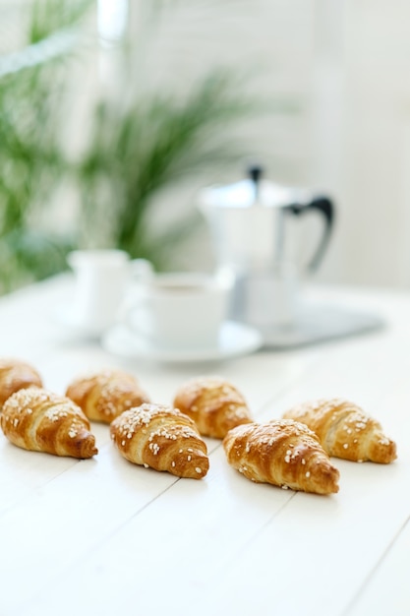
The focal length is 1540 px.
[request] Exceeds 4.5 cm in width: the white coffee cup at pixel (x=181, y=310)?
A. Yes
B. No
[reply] A. Yes
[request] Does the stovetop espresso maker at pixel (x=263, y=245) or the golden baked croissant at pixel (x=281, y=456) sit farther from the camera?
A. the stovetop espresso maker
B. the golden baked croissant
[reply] A. the stovetop espresso maker
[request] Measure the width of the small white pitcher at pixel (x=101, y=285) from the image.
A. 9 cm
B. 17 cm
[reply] A. 9 cm
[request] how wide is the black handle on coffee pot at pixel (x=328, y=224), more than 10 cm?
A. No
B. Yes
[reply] A. No
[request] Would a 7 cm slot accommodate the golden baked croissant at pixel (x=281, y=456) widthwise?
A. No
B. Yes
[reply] B. Yes
